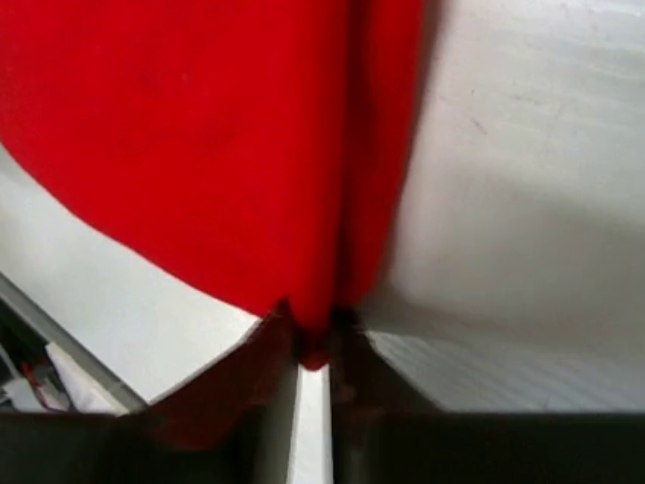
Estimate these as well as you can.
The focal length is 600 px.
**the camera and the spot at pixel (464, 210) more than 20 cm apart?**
No.

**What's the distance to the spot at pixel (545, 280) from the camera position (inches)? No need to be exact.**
Approx. 4 in.

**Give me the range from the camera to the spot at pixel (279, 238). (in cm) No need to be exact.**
Approx. 14 cm.

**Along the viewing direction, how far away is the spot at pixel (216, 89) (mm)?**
Approx. 135 mm.

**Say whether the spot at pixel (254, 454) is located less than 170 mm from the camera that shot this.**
Yes.

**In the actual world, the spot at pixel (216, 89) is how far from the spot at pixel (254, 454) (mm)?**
Approx. 90 mm.

